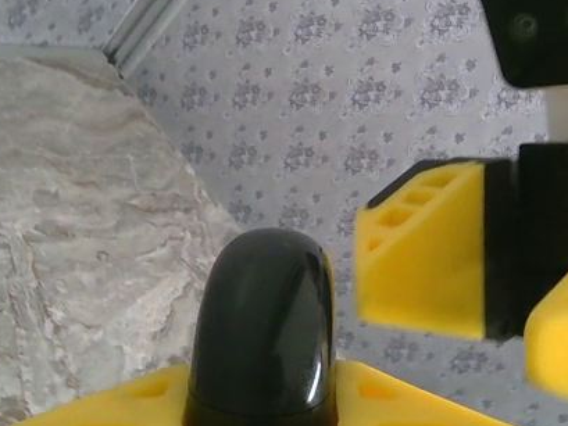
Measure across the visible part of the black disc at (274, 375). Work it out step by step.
Actual span ≈ 1.8 cm
Edge pixels: (190, 375), (333, 375)
Span in the image = 333 - 190 = 143 px
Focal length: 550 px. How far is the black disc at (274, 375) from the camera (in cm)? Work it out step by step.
Depth = focal length * actual span / span in the image = 550 * 1.8 / 143 = 6.9 cm
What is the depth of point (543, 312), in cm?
8.3
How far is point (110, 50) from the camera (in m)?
0.815
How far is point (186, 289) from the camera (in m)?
0.574
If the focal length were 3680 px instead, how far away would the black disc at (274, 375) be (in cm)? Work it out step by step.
Depth = focal length * actual span / span in the image = 3680 * 1.8 / 143 = 46.3 cm
